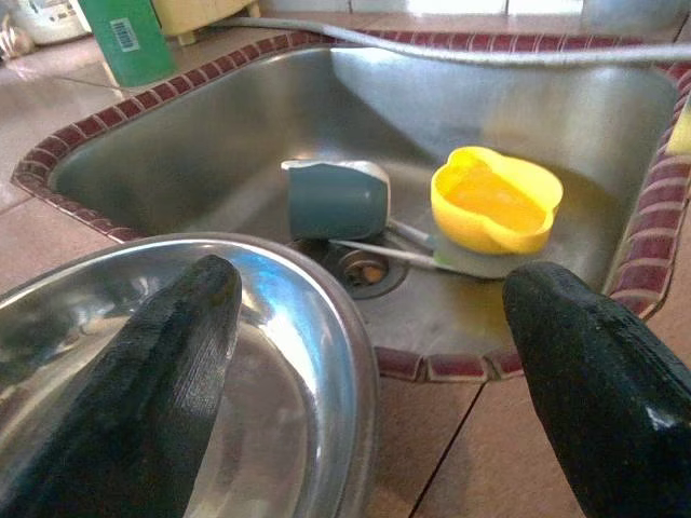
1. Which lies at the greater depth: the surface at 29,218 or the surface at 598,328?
the surface at 29,218
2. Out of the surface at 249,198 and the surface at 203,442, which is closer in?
the surface at 203,442
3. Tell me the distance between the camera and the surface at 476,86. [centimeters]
40.2 centimeters
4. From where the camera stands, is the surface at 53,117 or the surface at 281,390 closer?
the surface at 281,390
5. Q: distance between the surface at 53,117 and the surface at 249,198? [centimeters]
20.5 centimeters
